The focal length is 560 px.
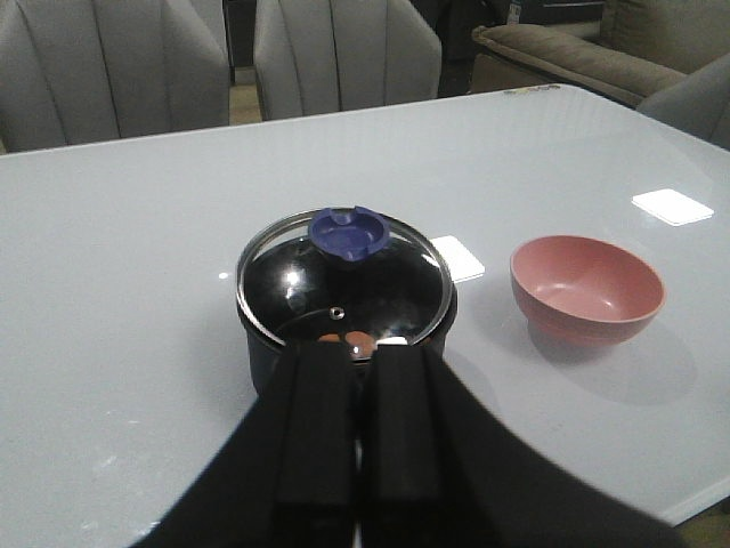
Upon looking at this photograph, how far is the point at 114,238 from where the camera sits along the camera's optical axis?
0.640 meters

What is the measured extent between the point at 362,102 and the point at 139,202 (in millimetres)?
845

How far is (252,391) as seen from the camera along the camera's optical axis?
1.500 feet

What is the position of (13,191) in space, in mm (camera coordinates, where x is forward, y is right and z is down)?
(717, -449, -73)

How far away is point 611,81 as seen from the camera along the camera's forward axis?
1.476 metres

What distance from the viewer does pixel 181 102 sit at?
1251mm

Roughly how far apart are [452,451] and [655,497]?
399 millimetres

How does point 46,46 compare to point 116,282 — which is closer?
point 116,282

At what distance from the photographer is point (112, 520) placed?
1.208 feet

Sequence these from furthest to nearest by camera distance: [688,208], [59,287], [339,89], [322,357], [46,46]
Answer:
[339,89] > [46,46] > [688,208] > [59,287] > [322,357]

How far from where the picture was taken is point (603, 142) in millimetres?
922

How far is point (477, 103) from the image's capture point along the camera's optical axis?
105.6 cm

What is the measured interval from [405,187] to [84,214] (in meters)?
0.406

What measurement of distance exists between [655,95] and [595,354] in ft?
2.401

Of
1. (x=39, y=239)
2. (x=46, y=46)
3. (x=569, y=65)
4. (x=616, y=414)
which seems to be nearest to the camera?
(x=616, y=414)

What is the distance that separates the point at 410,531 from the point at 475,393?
405 mm

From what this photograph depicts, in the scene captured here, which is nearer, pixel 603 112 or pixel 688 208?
pixel 688 208

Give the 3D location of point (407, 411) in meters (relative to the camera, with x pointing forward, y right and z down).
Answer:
(0.090, 0.007, 0.026)

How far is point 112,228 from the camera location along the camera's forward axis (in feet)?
2.153

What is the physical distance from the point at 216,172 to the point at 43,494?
0.487 m

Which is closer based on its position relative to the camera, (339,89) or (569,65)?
(339,89)

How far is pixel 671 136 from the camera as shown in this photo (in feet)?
3.119

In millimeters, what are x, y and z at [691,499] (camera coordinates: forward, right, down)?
(395, 228, 176)
